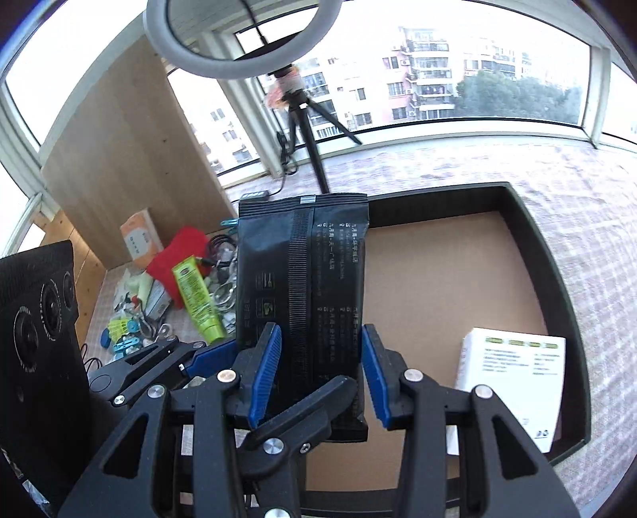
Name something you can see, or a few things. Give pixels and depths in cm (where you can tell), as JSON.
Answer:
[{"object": "black wipes pack", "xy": [303, 278], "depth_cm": 12.2}, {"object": "wooden panel", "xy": [120, 159], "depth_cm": 32.6}, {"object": "green tube", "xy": [197, 295], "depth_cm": 33.4}, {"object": "black-rimmed tray", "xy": [549, 259]}, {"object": "red cloth", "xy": [179, 247], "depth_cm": 37.4}, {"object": "white box", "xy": [513, 378], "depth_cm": 15.4}]

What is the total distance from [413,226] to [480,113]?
365 mm

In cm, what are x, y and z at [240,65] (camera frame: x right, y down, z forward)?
(-10.1, -26.1, 22.9)

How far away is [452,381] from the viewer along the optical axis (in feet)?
0.67

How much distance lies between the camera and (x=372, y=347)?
9.8 cm

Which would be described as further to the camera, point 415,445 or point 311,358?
point 311,358

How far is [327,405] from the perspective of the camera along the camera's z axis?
0.09 meters

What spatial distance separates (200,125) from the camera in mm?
434

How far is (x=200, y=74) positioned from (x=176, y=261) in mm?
296

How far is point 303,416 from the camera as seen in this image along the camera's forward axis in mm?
77

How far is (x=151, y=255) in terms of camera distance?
409mm

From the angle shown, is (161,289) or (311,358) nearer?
(311,358)

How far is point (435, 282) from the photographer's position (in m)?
0.27

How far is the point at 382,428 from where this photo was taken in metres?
0.20

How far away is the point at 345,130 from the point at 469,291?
33.4cm

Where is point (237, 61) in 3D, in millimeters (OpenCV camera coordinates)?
(-105, -266, 224)

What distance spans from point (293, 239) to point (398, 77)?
1.451 feet

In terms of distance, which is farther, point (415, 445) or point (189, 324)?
point (189, 324)
